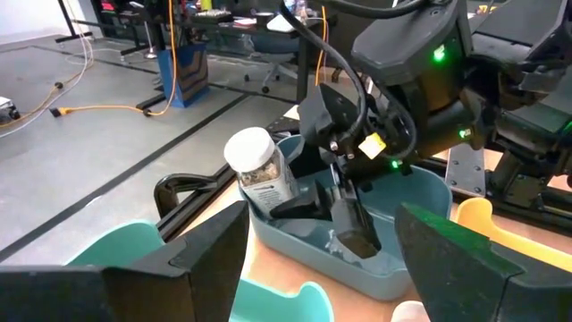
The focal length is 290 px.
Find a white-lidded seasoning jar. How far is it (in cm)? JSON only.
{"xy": [253, 155], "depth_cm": 23.9}
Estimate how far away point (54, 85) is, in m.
2.900
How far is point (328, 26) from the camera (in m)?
2.032
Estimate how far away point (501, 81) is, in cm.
21.2
